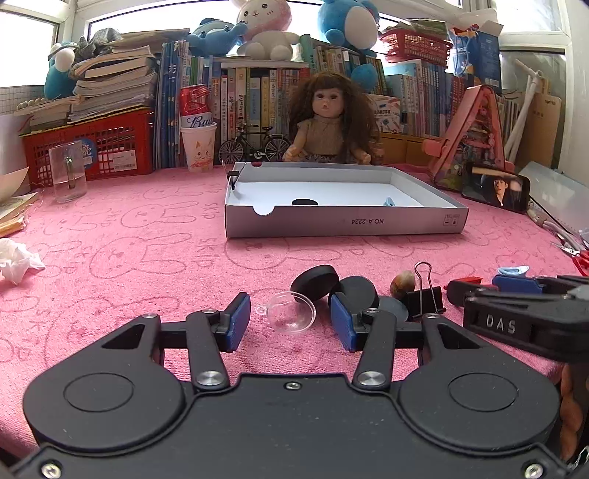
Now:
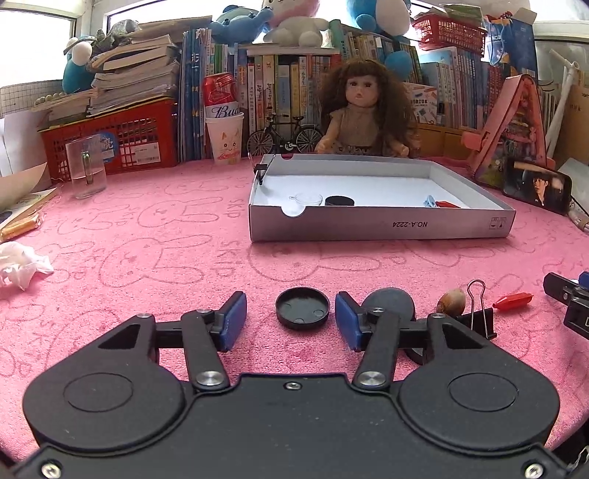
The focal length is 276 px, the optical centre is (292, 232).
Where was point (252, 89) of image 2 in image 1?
[225, 100]
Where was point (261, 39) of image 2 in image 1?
[235, 52]
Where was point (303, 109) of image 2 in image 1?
[272, 120]
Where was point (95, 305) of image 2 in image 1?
[88, 294]
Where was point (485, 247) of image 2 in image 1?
[439, 241]
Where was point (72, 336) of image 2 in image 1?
[69, 321]
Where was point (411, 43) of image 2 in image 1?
[377, 56]
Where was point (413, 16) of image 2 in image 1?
[381, 29]
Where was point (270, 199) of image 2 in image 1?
[242, 201]
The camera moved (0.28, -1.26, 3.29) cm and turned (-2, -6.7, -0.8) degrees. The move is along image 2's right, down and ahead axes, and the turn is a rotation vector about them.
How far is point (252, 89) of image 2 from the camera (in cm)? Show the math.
In image 1: (225, 100)
Lens distortion: too large to triangulate
Estimated depth ≈ 54.4 cm
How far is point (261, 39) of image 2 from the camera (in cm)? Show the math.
In image 1: (235, 52)
Lens distortion: too large to triangulate
Estimated depth ≈ 58.0 cm
